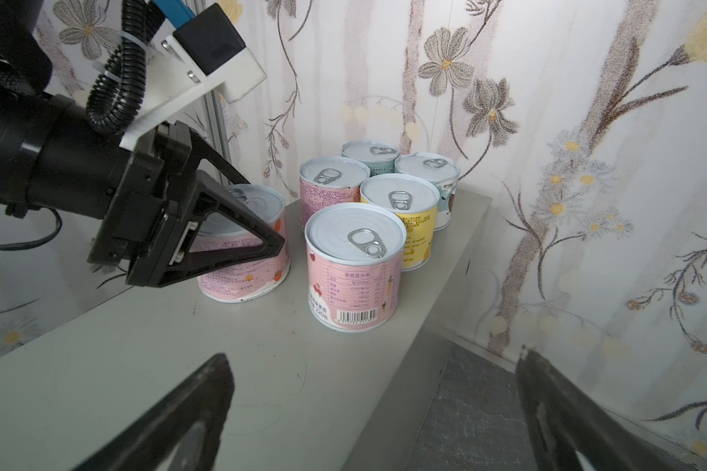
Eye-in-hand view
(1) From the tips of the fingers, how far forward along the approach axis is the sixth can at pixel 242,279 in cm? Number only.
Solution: 11
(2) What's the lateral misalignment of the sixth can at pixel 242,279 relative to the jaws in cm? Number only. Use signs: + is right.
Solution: -10
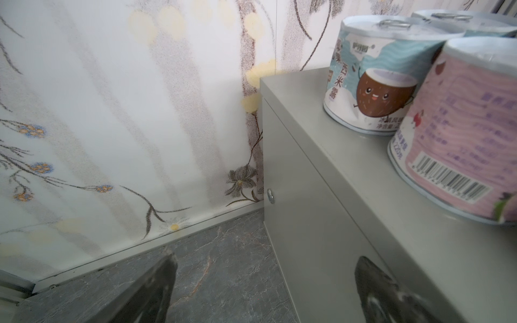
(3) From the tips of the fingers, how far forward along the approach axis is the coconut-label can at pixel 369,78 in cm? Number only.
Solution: 7
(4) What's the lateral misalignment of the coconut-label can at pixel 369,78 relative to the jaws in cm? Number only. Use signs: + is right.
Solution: +7
